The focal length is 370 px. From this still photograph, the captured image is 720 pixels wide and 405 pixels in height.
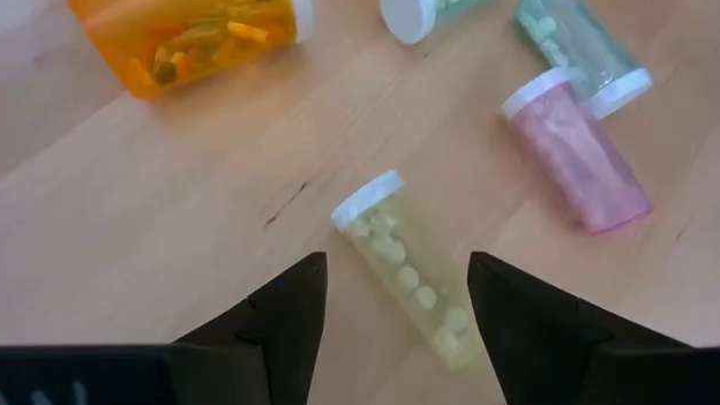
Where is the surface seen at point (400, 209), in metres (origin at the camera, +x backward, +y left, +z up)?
(-0.143, -0.016, -0.003)

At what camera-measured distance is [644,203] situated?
147 mm

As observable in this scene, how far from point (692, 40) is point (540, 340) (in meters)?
0.228

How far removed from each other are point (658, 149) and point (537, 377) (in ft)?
0.536

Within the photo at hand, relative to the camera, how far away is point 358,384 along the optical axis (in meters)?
0.124

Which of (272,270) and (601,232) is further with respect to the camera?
(601,232)

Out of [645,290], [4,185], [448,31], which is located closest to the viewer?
[4,185]

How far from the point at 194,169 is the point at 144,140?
21mm

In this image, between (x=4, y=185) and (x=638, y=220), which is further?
(x=638, y=220)

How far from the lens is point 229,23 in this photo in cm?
13.6

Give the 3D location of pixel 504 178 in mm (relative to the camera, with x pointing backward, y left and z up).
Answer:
(-156, -61, 10)

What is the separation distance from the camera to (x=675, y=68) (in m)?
0.192

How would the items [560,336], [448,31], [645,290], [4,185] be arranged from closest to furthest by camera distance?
[560,336]
[4,185]
[645,290]
[448,31]

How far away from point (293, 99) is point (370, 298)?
83mm

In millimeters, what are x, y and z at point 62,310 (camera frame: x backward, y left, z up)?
(-116, 94, -34)

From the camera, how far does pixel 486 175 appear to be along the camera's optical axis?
0.509ft

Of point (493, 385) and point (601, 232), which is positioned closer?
point (493, 385)

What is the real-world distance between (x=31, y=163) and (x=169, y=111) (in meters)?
0.048

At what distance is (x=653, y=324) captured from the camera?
148mm

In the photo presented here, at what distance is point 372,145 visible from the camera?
0.151 m

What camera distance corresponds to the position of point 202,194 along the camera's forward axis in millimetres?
134

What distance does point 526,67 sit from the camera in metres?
0.176

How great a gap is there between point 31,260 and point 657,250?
0.776 feet
